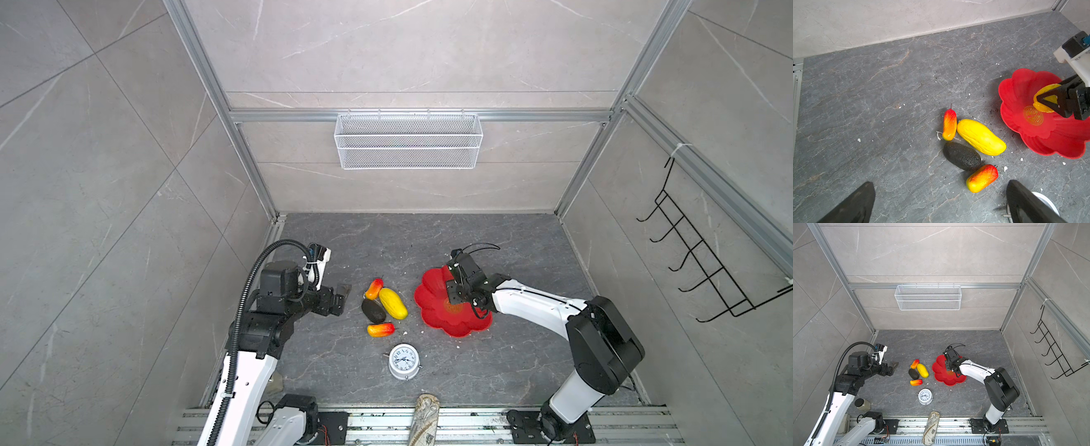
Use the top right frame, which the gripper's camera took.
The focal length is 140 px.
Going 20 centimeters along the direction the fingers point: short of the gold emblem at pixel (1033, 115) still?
yes
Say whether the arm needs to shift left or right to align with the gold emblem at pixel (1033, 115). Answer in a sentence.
The lateral correction needed for the gold emblem at pixel (1033, 115) is to the right.
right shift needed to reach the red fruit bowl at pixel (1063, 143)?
yes
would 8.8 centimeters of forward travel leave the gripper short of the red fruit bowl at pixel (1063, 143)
yes
